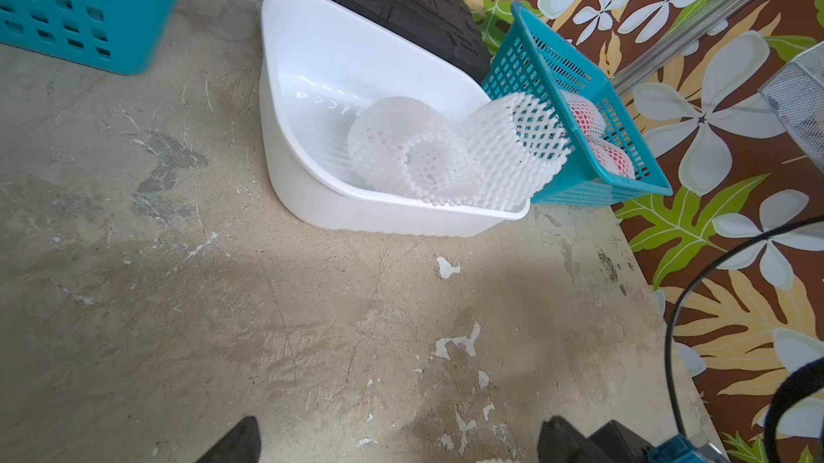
Sideways distance, fingertips to the black case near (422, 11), in centimetres? -> 2.0 centimeters right to line up with the black case.
Given the wrist camera frame, should the end effector be moved up or down to point directly at the black case? -> Shift up, then it points at the black case.
Compute the left/right, up/down and forward/back components of the move to the blue basket near (540, 66), in the hand frame. (Unit: centimetres) -> 16.4 centimeters right, 11.2 centimeters up and 36.9 centimeters forward in the hand's frame.
sideways move needed to align with the white tub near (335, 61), in centimetres? -> About 5.8 centimeters left.
How far forward of the tool tip is the black case, along the tool axis, in centimetres? -> 33.0 centimeters or so.
What forward distance along the approach axis separates the fingertips from the white tub, in centimetres? -> 24.9 centimeters in the pointing direction.
